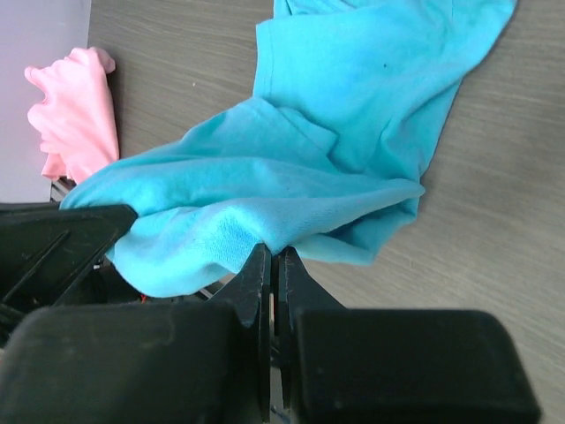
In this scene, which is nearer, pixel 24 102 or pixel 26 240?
pixel 26 240

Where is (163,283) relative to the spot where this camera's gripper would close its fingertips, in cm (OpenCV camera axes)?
(-6.2, 2.1, 3.5)

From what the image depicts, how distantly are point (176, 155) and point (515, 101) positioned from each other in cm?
24.0

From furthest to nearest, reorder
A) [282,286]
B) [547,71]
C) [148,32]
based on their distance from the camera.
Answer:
1. [148,32]
2. [547,71]
3. [282,286]

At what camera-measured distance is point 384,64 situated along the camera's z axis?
0.915ft

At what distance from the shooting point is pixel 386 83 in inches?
10.88

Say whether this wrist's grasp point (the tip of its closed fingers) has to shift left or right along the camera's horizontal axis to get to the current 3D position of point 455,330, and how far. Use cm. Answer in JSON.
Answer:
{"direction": "right", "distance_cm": 1.9}

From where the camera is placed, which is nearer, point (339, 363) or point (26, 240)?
point (339, 363)

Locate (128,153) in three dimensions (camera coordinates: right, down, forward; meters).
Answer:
(-0.232, -0.087, 0.514)

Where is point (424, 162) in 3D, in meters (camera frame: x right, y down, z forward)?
(0.111, -0.039, 0.273)

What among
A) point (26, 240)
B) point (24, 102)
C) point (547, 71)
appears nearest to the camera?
point (26, 240)

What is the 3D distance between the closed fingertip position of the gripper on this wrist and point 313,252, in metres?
0.022

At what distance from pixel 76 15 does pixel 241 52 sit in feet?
1.232

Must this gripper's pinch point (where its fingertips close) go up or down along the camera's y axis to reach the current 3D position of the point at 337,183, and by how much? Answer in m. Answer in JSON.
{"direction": "up", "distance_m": 0.039}

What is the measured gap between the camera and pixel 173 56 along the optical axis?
43.7cm

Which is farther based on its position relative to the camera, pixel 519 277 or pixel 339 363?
pixel 519 277

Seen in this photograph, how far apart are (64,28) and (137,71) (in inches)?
8.53

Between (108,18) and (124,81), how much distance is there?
101 millimetres

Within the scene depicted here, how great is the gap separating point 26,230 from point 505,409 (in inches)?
8.93

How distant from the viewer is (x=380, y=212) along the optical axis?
26.4 centimetres

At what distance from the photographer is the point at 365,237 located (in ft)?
0.823

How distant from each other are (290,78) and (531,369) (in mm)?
310

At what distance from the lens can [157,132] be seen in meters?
0.470

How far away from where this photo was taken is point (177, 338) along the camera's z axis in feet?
0.105

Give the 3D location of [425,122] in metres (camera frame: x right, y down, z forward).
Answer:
(0.110, -0.069, 0.266)

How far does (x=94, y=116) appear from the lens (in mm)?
492

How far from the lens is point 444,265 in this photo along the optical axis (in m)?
0.280
